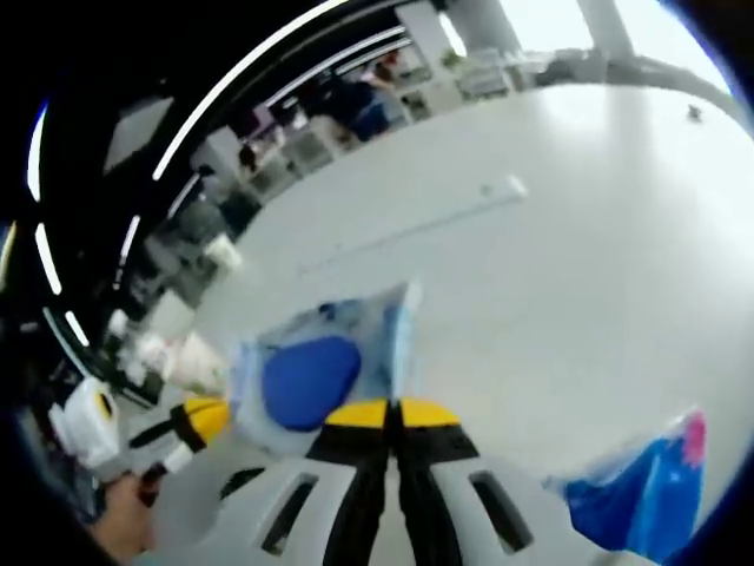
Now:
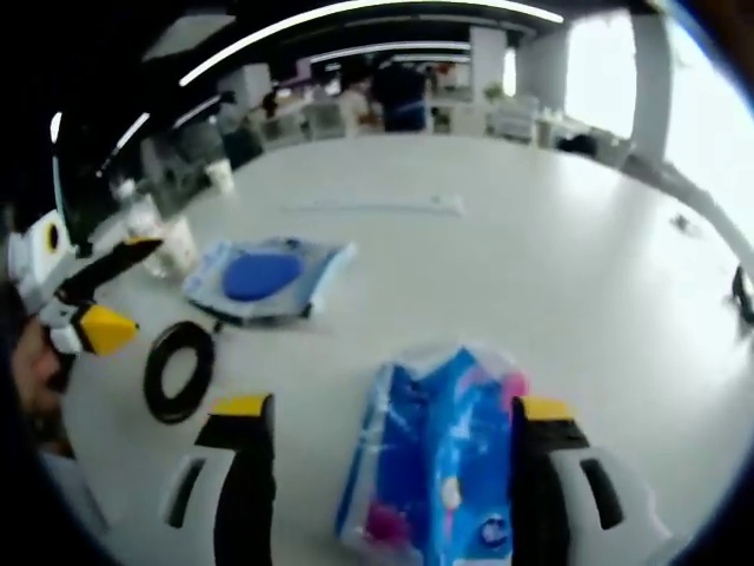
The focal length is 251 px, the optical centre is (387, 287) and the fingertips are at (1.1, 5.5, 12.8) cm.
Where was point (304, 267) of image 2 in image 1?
[361, 349]
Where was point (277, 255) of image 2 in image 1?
[317, 339]
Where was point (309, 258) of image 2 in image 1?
[362, 332]
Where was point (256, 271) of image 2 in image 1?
[302, 376]
